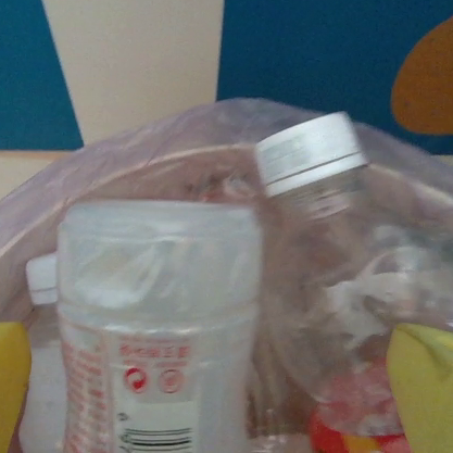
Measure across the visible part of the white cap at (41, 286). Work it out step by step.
Physical size ≈ 2.0 cm
Endpoints: (41, 257), (42, 305)
Size in the image = √((42 − 41)² + (305 − 257)²) = 48 px
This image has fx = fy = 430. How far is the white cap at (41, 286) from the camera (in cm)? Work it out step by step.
Distance = focal length × physical size / size in the image = 430 × 2.0 / 48 = 17.9 cm
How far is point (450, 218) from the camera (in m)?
0.19
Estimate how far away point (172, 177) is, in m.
0.20
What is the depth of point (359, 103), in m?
0.37
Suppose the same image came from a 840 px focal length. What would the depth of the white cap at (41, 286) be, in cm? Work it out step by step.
Distance = focal length × physical size / size in the image = 840 × 2.0 / 48 = 35.0 cm
